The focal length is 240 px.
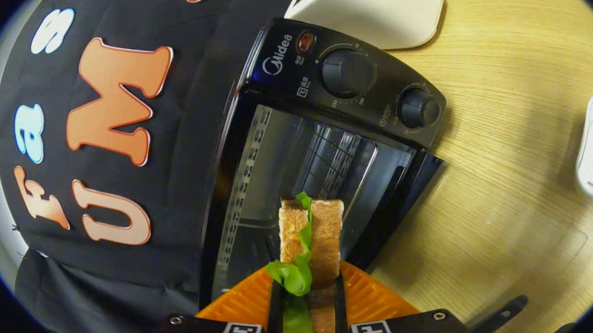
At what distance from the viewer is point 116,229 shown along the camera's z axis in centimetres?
61.9

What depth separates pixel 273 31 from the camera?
104mm

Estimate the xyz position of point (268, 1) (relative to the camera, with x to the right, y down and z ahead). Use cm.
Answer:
(-7.2, -46.1, 43.8)

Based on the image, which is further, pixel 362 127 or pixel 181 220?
pixel 181 220

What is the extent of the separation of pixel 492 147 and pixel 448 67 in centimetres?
11.8

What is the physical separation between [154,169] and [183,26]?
0.432 m

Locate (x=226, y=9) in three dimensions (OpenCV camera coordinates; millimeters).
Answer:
(-172, -431, 424)

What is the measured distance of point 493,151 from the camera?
0.476ft

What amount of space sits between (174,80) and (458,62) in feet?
1.831

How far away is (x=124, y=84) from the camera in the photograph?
17.15 inches

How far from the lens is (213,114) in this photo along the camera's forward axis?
21.33 inches

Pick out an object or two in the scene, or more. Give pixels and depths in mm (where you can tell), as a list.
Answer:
- black toaster oven [340, 114]: 133 mm
- wooden table [520, 151]

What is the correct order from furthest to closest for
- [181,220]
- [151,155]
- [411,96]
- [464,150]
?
1. [181,220]
2. [151,155]
3. [464,150]
4. [411,96]

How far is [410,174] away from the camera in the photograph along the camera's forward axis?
0.607 feet

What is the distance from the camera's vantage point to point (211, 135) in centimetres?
56.5

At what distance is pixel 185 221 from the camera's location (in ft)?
2.211

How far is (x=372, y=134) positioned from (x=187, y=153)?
538mm

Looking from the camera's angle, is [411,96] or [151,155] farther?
[151,155]
